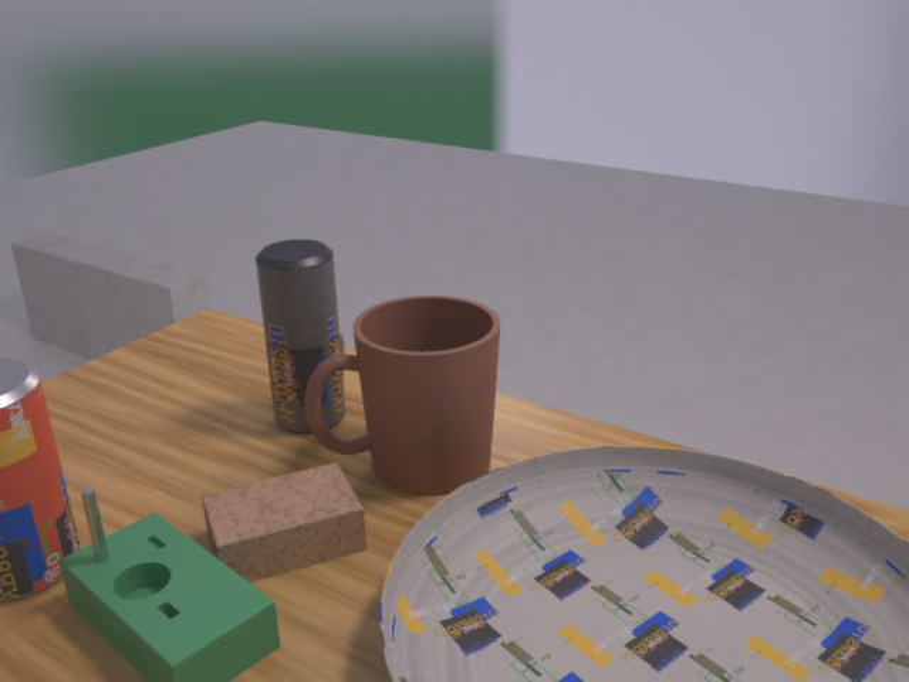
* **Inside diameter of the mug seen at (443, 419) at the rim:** 8.5 centimeters
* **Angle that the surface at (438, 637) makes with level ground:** 24°
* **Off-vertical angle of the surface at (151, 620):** 90°
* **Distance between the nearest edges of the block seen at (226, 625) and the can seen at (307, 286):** 14.3 centimeters
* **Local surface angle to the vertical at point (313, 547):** 0°
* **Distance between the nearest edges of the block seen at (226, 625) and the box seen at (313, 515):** 0.5 centimeters
